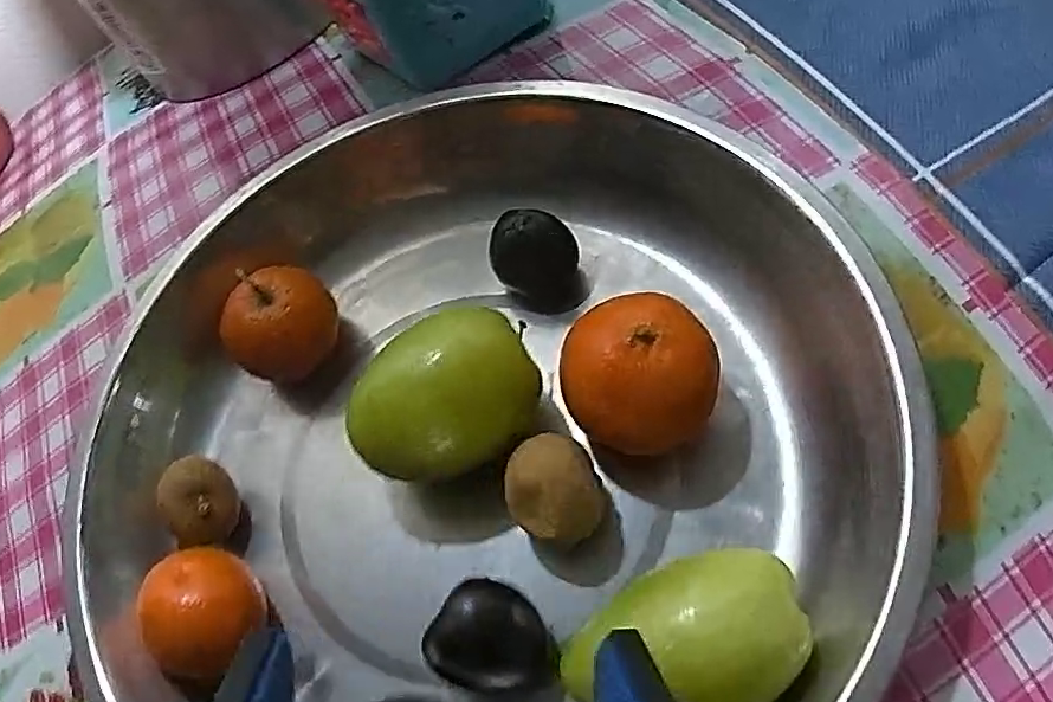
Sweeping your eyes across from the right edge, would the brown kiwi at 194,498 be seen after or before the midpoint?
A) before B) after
B

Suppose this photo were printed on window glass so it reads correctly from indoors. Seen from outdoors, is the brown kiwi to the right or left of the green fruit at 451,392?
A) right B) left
A

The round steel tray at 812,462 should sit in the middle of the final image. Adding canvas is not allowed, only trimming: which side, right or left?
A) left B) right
A

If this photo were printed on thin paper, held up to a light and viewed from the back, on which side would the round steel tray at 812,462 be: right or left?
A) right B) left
B

